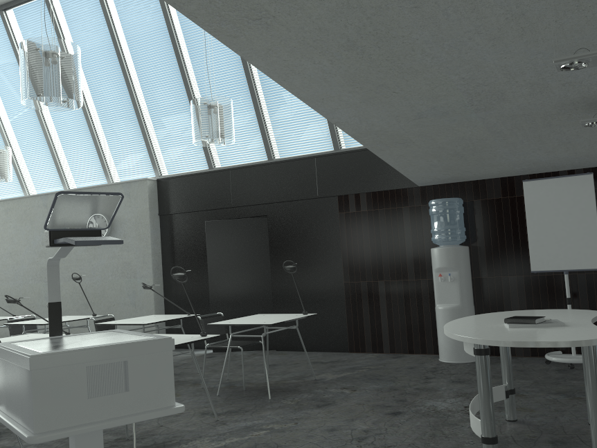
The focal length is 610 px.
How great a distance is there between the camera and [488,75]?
4321 millimetres

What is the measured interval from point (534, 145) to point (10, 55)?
8.11 m

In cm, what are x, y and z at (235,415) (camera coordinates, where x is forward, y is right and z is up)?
(484, -49, -151)

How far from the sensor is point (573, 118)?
5077 millimetres

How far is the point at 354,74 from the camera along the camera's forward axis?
4.34 m

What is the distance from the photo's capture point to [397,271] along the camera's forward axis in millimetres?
7378

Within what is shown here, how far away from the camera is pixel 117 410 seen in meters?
2.18

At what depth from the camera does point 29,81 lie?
3694 millimetres

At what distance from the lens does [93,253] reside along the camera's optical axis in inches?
376

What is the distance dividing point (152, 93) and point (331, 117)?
448 centimetres

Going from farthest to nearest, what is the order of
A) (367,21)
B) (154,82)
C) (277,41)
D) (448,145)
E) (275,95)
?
(154,82) > (275,95) > (448,145) > (277,41) > (367,21)

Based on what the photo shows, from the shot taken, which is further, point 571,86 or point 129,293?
point 129,293

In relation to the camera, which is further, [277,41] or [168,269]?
[168,269]

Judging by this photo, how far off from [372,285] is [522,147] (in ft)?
8.43

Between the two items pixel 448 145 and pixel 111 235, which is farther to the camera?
pixel 111 235

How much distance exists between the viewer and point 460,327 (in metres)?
3.59

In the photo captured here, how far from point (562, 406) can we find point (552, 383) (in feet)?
2.74

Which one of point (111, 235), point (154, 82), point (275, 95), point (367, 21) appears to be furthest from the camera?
point (111, 235)

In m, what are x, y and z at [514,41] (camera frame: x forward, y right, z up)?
(3.85, 1.35, 1.14)

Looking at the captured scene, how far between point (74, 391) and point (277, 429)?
253 cm

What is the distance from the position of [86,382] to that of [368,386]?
12.8 feet

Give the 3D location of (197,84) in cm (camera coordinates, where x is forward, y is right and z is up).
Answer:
(841, -139, 191)

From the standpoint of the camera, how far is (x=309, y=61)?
164 inches
